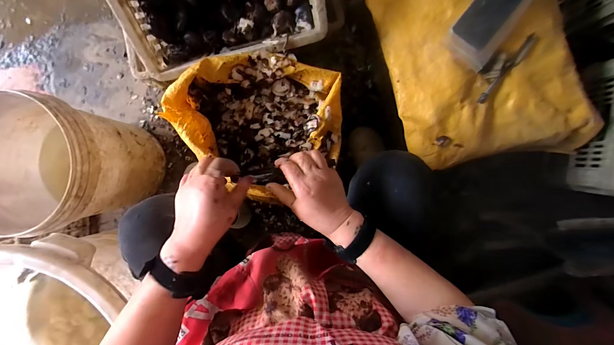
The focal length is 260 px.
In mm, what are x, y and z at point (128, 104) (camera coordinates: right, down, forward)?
(-618, -236, 897)

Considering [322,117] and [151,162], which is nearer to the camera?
[322,117]

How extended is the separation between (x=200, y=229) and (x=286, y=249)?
150 millimetres

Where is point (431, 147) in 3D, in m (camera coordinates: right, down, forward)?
(0.283, -0.057, 0.590)

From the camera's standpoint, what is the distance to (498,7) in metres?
0.532

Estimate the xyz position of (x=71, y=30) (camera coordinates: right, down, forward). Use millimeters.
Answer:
(-827, -498, 906)

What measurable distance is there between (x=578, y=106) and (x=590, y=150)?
0.299 m

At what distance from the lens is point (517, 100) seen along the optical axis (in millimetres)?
592

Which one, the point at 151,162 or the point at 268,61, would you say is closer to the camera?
the point at 268,61

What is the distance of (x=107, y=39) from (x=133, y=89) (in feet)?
0.636

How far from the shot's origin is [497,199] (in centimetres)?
104.0

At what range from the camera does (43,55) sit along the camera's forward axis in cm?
89.8

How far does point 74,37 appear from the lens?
904mm

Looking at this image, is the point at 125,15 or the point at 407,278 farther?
the point at 125,15

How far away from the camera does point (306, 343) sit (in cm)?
24.8

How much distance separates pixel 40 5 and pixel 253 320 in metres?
1.286

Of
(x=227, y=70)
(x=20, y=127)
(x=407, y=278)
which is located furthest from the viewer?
(x=20, y=127)

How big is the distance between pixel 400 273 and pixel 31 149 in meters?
0.966

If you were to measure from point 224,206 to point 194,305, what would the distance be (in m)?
0.206

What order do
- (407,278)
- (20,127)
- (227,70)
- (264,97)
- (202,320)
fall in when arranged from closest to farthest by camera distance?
(407,278), (202,320), (227,70), (264,97), (20,127)

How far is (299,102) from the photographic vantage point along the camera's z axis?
21.49 inches

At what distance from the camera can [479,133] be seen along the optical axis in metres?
0.583

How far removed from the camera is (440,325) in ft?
0.926
